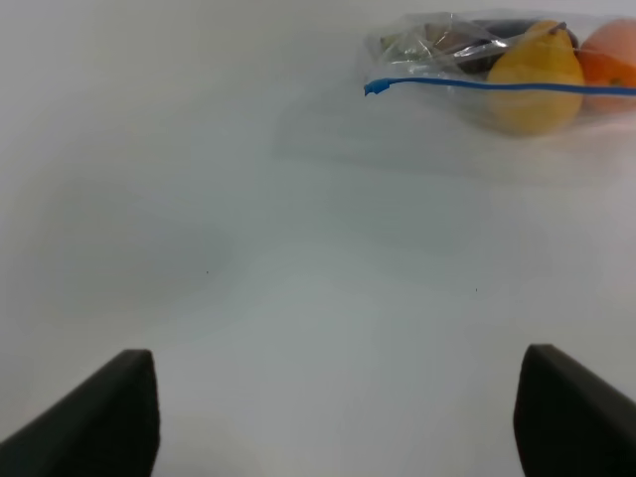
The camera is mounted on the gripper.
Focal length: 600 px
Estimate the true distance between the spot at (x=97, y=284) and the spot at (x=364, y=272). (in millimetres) 181 millimeters
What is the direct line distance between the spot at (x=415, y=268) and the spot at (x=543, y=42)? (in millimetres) 190 millimeters
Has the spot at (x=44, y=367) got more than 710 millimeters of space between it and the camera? No
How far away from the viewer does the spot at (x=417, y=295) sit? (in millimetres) 415 millimeters
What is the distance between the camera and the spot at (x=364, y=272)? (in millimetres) 424 millimeters
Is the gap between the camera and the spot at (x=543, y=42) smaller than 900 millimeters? Yes
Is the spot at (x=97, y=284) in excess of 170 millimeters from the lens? Yes
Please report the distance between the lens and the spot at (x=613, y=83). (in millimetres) 454 millimeters
